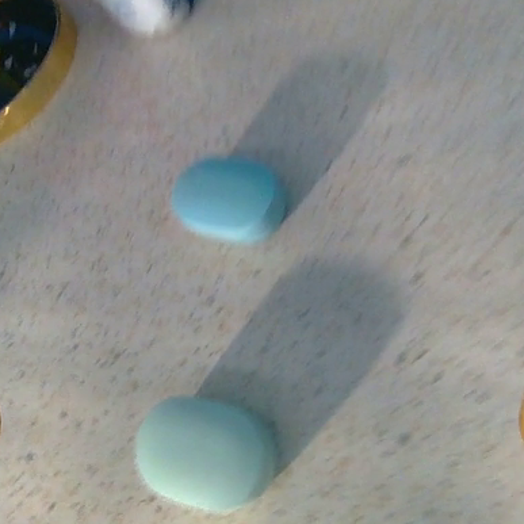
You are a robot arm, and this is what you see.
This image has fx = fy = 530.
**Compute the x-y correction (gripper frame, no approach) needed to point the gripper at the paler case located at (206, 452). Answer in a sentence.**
For the TCP to aim directly at the paler case located at (206, 452), the required in-plane correction is 0.019 m to the left and 0.112 m down.

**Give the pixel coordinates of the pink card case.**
This photo doesn't show any pink card case.

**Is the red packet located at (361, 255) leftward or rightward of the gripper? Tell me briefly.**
This photo doesn't show any red packet.

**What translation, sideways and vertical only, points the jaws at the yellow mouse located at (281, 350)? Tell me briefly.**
The camera can't see the yellow mouse from here.

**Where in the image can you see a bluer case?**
(228, 201)

